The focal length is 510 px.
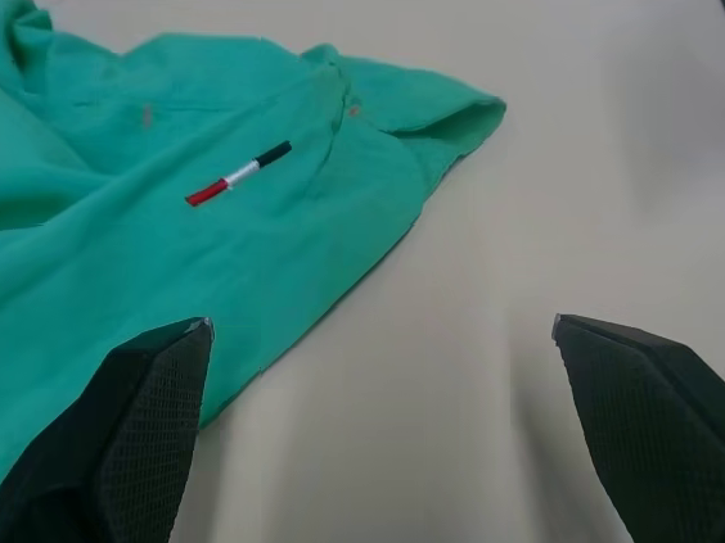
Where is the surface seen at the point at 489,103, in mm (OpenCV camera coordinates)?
(48, -65, 198)

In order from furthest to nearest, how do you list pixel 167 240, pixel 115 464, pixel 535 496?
pixel 167 240
pixel 535 496
pixel 115 464

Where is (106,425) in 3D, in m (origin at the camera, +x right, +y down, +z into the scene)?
(-0.032, 0.019, 0.060)

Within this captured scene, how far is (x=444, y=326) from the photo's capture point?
14.1 cm

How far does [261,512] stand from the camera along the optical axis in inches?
4.53

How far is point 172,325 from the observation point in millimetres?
95

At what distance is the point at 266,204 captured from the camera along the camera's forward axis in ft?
0.556

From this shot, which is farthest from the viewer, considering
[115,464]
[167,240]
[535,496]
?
[167,240]

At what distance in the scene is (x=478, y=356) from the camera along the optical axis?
0.440ft

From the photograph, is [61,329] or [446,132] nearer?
[61,329]

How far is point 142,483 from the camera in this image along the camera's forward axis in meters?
0.066

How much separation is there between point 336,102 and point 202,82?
6.7 cm

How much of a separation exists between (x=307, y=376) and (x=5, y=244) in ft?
0.317

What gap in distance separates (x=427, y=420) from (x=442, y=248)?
57 millimetres

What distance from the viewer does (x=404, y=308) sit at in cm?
14.7

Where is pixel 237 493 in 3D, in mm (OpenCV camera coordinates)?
(-30, 53, 119)

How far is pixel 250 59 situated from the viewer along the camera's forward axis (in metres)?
0.229

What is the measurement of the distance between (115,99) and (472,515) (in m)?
0.208

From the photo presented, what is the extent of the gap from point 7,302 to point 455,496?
0.128m

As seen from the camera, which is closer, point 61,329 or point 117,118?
point 61,329

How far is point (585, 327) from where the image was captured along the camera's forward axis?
9.3 centimetres

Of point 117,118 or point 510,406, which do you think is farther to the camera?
point 117,118
